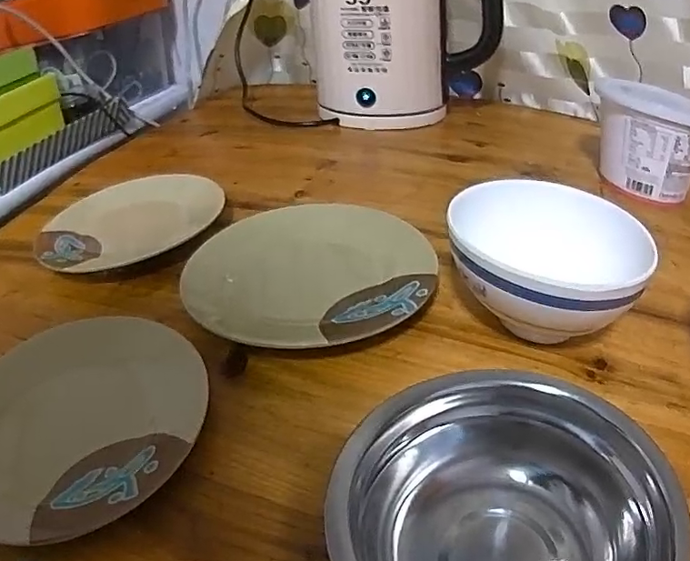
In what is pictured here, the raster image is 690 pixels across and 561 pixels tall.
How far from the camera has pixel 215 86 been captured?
0.758m

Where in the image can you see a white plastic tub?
(653, 144)

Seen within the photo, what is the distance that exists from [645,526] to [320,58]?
21.37 inches

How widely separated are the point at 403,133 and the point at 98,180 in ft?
1.033

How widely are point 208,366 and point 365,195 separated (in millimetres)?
217

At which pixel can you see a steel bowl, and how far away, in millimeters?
[507,515], 201 millimeters

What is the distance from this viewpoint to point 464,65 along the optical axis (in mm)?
579

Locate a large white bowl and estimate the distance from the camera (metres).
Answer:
(552, 256), 0.308 metres

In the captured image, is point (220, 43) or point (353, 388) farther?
point (220, 43)

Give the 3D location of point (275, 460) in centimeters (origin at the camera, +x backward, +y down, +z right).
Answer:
(-23.4, 7.8, -3.0)

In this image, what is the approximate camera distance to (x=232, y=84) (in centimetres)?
78.5

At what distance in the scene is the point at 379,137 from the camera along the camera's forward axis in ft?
1.853

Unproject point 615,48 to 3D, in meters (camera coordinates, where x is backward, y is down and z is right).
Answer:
(-0.612, -0.310, 0.341)

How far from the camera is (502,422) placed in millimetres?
213

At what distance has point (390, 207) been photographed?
16.81 inches

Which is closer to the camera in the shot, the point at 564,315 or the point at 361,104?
the point at 564,315

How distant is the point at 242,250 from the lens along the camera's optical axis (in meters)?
0.357

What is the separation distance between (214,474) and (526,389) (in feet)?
0.453

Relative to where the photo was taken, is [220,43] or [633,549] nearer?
[633,549]

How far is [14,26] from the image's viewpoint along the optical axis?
0.661m
